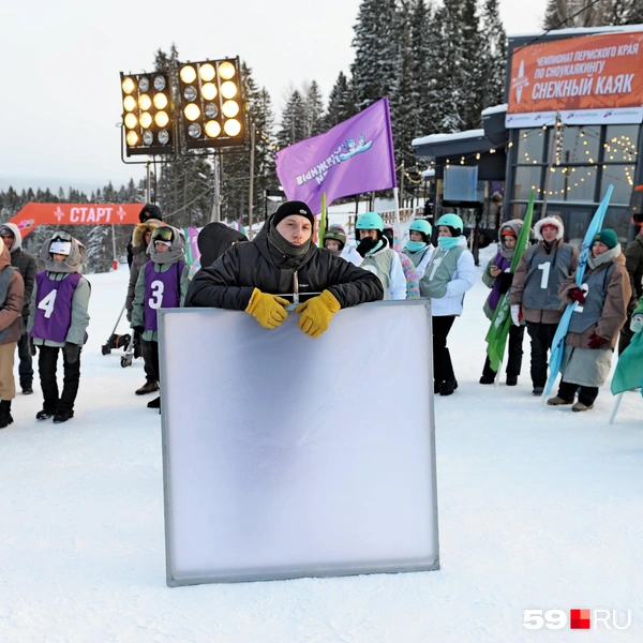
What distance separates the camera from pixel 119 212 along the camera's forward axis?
20.6 m

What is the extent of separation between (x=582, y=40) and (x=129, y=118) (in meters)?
15.6

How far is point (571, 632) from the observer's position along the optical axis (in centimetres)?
246

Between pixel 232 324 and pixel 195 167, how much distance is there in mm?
61529

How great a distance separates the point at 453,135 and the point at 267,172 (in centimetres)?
3803

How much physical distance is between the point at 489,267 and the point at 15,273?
4909 mm

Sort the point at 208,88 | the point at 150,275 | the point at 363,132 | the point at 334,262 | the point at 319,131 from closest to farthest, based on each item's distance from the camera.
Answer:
the point at 334,262 → the point at 150,275 → the point at 363,132 → the point at 208,88 → the point at 319,131

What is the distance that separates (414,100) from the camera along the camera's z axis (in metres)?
51.3

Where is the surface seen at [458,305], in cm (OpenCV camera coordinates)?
(142, -16, 708)

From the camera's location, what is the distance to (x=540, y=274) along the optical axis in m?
6.89

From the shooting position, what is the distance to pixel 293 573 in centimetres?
284

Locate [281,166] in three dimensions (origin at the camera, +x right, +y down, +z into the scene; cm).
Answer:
(-50, -191, 841)

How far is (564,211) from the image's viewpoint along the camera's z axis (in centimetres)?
2173

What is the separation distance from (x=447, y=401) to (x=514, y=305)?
4.19 feet

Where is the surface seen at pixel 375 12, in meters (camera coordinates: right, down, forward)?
(4.30, -24.54, 53.97)

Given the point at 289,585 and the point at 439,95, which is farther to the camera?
the point at 439,95

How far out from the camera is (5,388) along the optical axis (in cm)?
605

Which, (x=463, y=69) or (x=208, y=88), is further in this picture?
(x=463, y=69)

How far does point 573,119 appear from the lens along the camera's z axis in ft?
67.9

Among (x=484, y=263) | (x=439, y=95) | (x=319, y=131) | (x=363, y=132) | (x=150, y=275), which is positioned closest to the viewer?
(x=150, y=275)

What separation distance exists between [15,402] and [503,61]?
188 feet

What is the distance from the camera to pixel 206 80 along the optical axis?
369 inches

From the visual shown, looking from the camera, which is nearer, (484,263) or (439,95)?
(484,263)
